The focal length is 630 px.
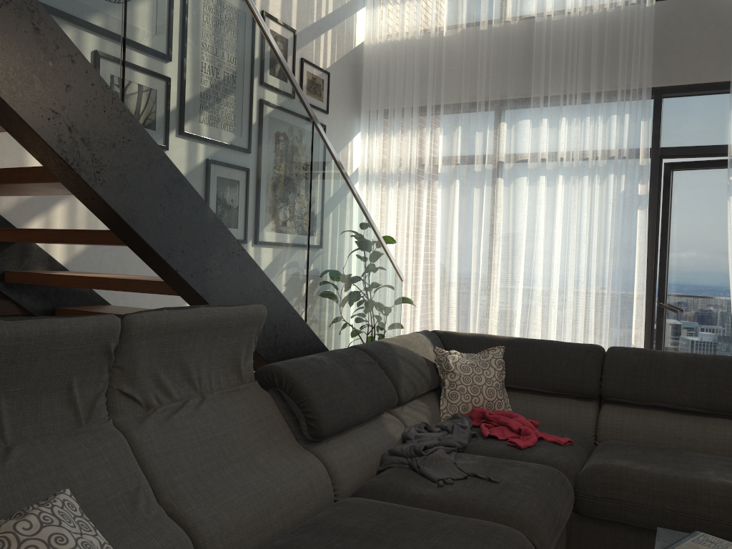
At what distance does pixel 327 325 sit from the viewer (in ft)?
9.80

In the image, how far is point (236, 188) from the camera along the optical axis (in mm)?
2349

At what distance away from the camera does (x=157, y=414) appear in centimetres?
178

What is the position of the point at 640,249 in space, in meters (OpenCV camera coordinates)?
(1.94, -0.18, 4.47)

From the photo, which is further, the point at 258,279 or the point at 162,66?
the point at 258,279

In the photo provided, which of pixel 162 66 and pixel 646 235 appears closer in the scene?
pixel 162 66

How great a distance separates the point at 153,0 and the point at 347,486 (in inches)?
66.6

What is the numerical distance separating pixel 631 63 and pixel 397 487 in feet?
12.6

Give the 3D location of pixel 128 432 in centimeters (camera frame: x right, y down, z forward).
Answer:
(-63, 42, 167)

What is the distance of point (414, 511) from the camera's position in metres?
1.89

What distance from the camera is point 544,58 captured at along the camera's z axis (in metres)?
4.80

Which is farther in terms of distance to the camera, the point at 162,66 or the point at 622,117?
the point at 622,117

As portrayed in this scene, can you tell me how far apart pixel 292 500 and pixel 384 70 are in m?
4.24

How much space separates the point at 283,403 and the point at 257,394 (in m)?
0.11

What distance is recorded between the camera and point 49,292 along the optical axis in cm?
296

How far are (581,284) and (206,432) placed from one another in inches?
142

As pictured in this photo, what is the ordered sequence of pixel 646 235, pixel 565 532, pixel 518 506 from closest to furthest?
pixel 518 506
pixel 565 532
pixel 646 235

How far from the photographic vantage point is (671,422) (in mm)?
2868

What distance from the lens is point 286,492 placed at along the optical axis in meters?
1.90

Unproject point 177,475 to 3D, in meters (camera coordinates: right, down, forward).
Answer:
(-0.50, 0.54, 1.69)

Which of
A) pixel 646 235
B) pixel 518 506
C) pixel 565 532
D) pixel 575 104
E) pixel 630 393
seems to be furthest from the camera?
pixel 575 104

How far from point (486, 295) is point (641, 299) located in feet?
3.70

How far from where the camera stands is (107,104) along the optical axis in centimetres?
176
